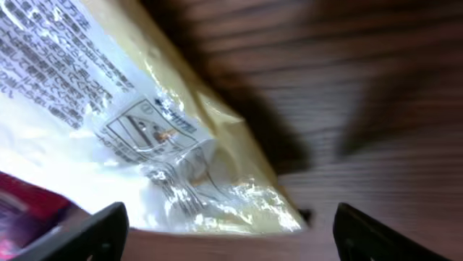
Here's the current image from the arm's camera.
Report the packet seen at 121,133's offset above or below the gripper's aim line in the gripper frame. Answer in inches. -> Up by 1.1 inches.
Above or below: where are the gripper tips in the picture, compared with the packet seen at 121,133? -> Below.
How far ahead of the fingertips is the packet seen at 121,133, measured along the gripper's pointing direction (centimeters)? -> 2.0 centimeters.
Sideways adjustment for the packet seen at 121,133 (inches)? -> Left by 1.9 inches.
